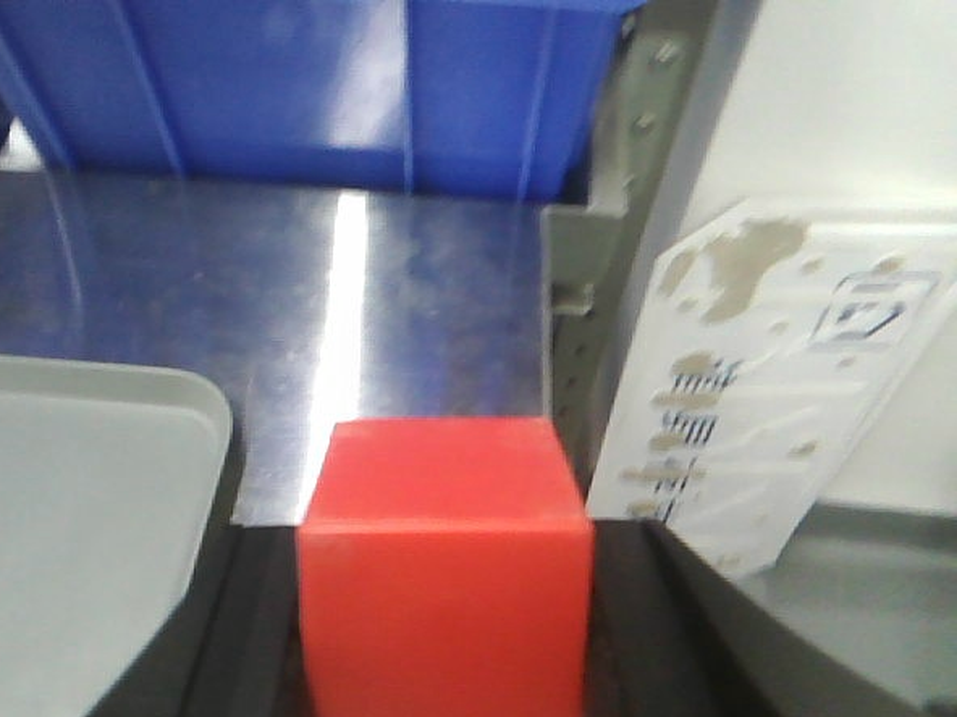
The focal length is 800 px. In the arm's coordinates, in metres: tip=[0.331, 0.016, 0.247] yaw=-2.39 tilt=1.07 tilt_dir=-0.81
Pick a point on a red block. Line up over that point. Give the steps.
Red block: at (445, 582)
Going straight down, the gripper lands at: (439, 561)
Gap right in the picture ≈ 0.000 m
Gap up in the picture ≈ -0.015 m
Picture right, in the arm's axes = (cos(yaw), sin(yaw)) = (cos(-2.39), sin(-2.39)) = (-0.731, -0.683)
Picture up, in the arm's axes = (-sin(yaw), cos(yaw)) = (0.683, -0.731)
Move = gap right × picture right + gap up × picture up = 0.000 × (-0.731, -0.683) + (-0.015) × (0.683, -0.731) = (-0.010, 0.011) m
Target = tip + move = (0.331, 0.016) + (-0.010, 0.011) = (0.321, 0.027) m
Distance to move = √((-0.010)² + 0.011²) = 0.015 m
Lined up to begin with (within 0.02 m)? 0.015 < 0.02, so yes
